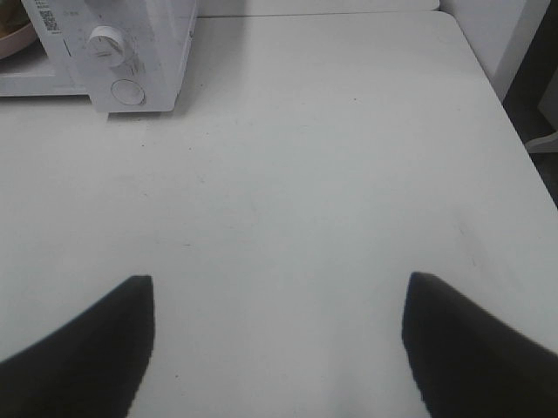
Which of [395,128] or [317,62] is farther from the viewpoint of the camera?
[317,62]

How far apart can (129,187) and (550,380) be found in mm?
448

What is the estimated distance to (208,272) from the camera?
1.310 ft

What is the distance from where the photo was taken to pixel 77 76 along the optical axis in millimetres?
500

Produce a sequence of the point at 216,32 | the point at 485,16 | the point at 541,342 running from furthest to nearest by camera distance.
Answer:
the point at 216,32 → the point at 485,16 → the point at 541,342

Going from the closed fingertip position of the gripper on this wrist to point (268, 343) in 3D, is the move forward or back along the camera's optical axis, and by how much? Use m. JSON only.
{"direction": "forward", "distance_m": 0.235}

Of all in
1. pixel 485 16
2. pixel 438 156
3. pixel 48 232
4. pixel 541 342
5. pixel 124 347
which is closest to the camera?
pixel 124 347

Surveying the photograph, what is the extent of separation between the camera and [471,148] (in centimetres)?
49.5

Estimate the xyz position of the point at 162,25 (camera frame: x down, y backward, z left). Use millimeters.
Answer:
(-180, -473, 125)

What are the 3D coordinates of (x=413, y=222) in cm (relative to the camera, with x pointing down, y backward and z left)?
(3.0, -43.0, -13.3)

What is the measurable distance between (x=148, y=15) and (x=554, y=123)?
4.653 ft

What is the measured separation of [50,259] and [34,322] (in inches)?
2.47

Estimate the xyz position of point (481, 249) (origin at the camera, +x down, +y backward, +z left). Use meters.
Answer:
(0.053, -0.408, -0.189)

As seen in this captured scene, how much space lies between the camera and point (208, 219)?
0.437 metres

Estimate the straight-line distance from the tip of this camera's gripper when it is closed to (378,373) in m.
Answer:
0.256

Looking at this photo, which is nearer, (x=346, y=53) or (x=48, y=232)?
(x=48, y=232)

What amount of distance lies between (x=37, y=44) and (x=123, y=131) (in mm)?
171

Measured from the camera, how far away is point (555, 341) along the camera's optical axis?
352 mm

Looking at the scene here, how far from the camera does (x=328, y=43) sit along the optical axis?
64.2 cm

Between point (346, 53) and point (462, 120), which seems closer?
point (462, 120)

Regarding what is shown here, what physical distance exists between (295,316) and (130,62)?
313 millimetres

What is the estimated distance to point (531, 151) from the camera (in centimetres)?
136.6

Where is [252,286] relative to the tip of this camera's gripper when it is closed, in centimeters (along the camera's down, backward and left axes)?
(5.3, -26.8, 2.4)

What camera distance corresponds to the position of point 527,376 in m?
0.070

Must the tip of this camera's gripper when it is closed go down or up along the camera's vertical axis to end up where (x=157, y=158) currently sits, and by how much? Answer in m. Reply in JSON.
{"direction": "up", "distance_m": 0.069}

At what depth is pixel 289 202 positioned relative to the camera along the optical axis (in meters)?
0.449

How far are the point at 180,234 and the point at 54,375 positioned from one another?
1.186ft
